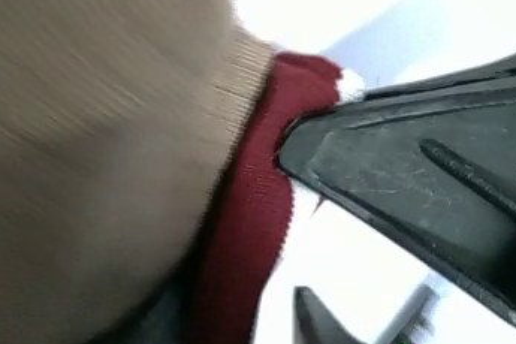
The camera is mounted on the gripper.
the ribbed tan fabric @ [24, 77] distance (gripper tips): 0.080 meters
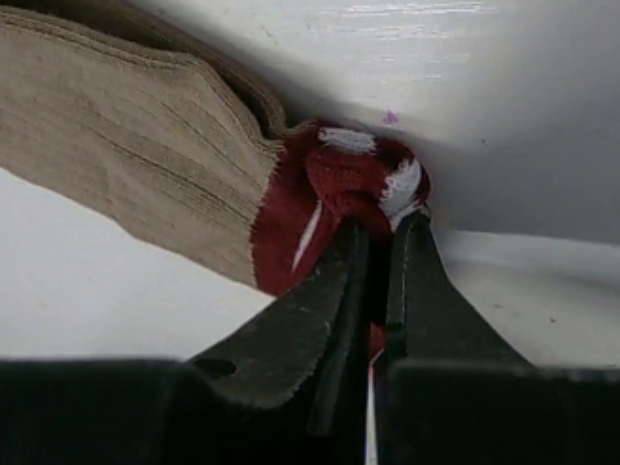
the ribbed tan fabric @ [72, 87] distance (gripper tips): 0.073 meters
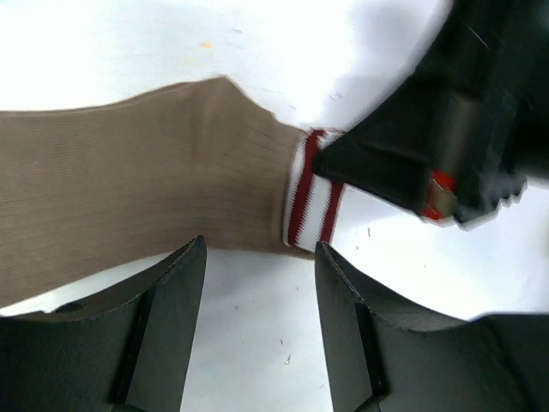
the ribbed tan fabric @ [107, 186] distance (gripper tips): 0.085 meters
